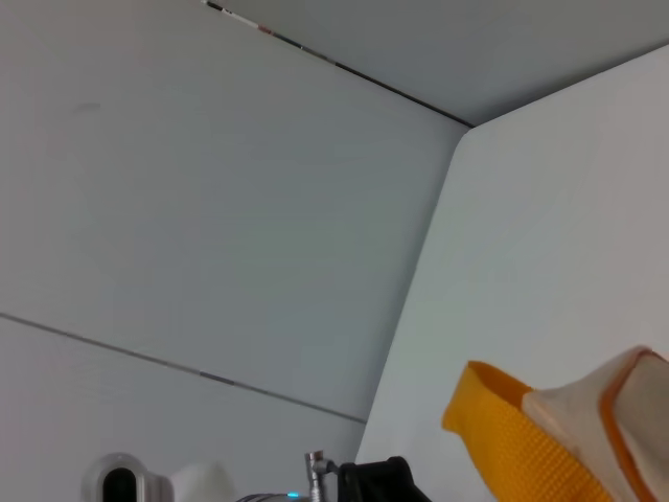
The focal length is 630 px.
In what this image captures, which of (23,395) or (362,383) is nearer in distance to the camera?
(23,395)

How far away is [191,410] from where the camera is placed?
2.441 feet

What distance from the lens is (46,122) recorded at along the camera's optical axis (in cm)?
70.5

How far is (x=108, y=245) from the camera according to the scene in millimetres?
720

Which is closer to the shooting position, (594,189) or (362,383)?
(594,189)

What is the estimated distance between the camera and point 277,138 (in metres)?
0.786

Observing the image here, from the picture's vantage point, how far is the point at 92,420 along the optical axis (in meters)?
0.710

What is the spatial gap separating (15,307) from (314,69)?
1.460ft

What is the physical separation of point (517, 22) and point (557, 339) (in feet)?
0.937

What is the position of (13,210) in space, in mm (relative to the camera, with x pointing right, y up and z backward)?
(-355, 45, -691)

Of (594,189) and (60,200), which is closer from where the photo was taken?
(594,189)

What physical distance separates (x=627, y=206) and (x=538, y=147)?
6.88 inches

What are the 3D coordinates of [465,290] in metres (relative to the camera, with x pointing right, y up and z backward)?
(0.134, -0.041, -0.686)

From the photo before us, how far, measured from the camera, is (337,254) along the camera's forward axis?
2.650ft

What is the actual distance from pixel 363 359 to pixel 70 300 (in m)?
0.355

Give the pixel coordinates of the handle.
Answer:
(512, 439)

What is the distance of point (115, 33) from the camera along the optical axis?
2.395 feet

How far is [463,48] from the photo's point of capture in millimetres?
657
